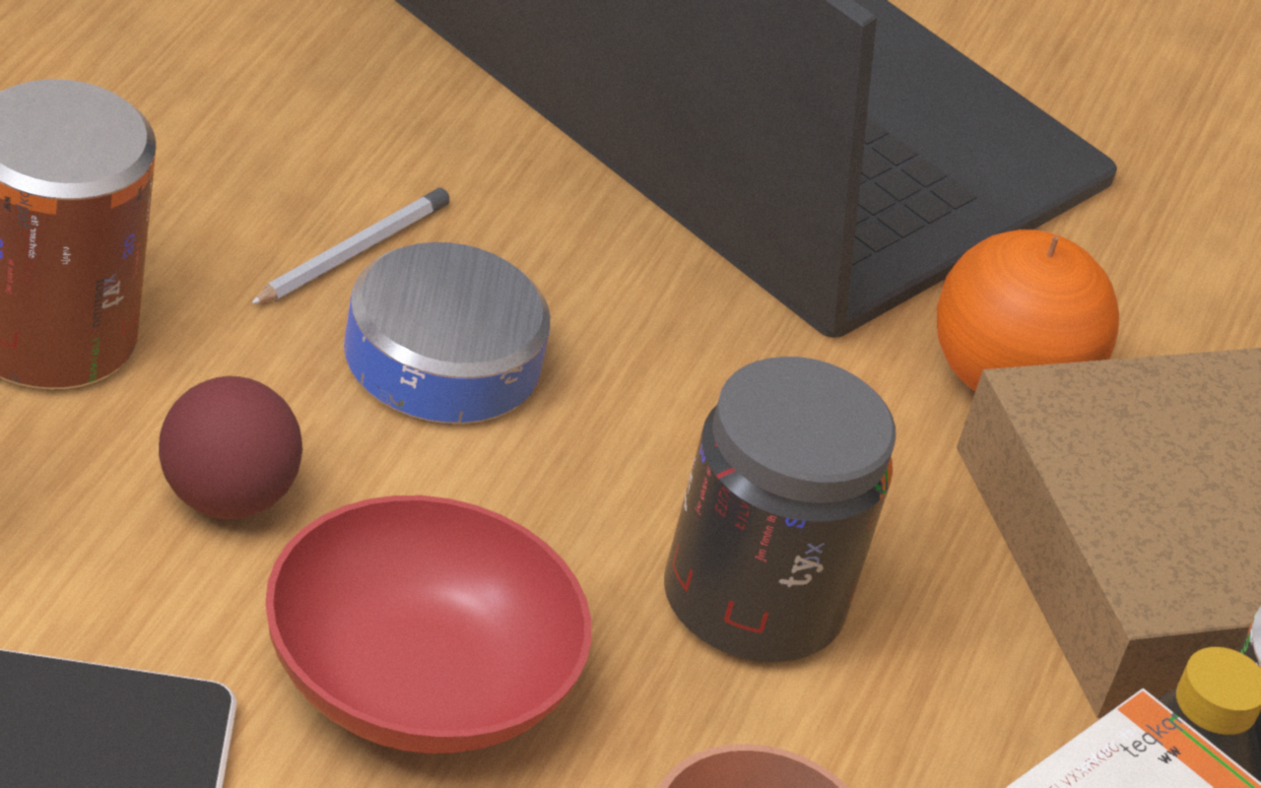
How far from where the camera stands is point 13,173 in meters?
1.213

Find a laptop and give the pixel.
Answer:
(790,133)

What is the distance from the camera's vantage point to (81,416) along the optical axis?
50.31 inches

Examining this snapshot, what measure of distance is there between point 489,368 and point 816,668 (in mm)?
185

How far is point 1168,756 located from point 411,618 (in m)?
0.359

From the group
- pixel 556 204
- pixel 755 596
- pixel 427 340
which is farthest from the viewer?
pixel 556 204

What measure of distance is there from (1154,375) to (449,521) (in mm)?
323

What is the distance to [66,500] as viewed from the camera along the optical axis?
48.87 inches

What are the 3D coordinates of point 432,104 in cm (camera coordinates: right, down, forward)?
(-9.3, -13.6, 147.3)

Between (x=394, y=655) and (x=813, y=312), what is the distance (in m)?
0.289

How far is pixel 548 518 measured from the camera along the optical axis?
1283 millimetres

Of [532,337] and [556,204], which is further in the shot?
[556,204]

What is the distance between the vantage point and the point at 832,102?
4.220 feet

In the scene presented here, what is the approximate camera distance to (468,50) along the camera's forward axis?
1499 millimetres

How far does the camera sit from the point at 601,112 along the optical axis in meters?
1.435

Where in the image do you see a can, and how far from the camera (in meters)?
(446,333), 1.302 meters

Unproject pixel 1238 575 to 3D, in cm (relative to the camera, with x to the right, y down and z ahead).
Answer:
(24.5, 7.3, 126.0)

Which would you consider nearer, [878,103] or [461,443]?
[461,443]

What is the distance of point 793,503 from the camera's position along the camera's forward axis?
3.883 feet
